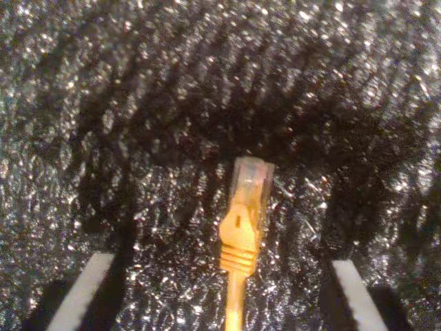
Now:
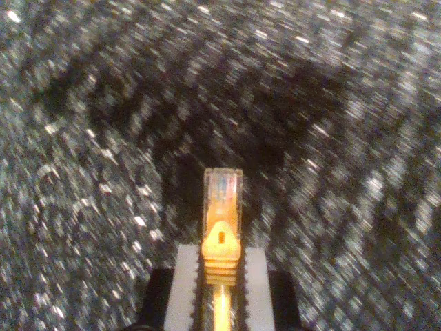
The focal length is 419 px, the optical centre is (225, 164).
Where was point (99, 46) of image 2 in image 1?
[94, 19]
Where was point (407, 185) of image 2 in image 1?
[437, 187]
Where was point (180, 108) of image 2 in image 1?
[179, 90]
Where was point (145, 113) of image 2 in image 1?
[142, 94]
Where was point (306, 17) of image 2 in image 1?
out of view
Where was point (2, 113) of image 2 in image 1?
out of view
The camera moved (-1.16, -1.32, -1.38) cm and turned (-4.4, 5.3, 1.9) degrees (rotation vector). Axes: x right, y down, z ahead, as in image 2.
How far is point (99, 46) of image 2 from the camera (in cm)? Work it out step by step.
Same point in image 1: (94, 19)
Lens distortion: small
Corrected for the turn = (94, 19) rotated by (4.4, -5.3, -1.9) degrees = (40, -19)
Parallax in y = -19 - 46 = -65 px
Pixels from centre = -19 - 164 = -183 px
Depth = (focal length × move down - pixels from centre × move ahead) / parallax = (419 × (-1.32) - (-183) × (-1.38)) / (-65) = (-553.08 - 252.54) / (-65) = -805.62 / (-65) = 12.4 cm
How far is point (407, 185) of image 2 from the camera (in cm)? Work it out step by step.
Same point in image 1: (437, 187)
Lens distortion: small
Corrected for the turn = (437, 187) rotated by (4.4, -5.3, -1.9) degrees = (390, 148)
Parallax in y = 148 - 185 = -37 px
Pixels from centre = 148 - 164 = -16 px
Depth = (focal length × move down - pixels from centre × move ahead) / parallax = (419 × (-1.32) - (-16) × (-1.38)) / (-37) = (-553.08 - 22.08) / (-37) = -575.16 / (-37) = 15.5 cm
